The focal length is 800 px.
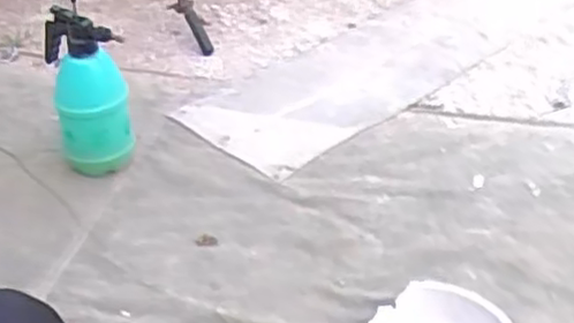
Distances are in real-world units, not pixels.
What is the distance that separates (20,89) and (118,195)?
436mm

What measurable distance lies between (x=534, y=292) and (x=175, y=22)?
3.160 feet

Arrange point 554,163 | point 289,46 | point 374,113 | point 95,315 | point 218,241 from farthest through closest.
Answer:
point 289,46 → point 374,113 → point 554,163 → point 218,241 → point 95,315

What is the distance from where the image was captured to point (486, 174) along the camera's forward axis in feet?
4.37

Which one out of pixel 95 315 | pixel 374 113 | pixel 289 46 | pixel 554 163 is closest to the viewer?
pixel 95 315

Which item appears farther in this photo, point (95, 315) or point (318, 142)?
point (318, 142)

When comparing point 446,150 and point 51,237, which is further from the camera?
point 446,150

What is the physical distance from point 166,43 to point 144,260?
0.75 metres

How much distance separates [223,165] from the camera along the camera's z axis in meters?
1.37

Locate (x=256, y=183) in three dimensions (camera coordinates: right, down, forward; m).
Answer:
(-0.052, 0.037, 1.319)

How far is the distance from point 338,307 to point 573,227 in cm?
39.2

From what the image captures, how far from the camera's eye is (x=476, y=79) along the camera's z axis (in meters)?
1.54

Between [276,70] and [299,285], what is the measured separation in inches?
24.49

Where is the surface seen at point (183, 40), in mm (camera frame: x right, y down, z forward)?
(-230, -269, 1760)

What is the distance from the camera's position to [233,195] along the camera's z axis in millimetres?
1291

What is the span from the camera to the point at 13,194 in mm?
1295

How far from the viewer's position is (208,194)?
4.273 feet

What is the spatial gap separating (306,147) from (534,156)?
371 mm

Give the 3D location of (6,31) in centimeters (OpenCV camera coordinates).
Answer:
(-66.7, -30.9, 182.6)

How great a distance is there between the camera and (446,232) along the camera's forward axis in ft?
4.03

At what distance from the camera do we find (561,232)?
1233 mm

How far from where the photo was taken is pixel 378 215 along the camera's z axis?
49.72 inches
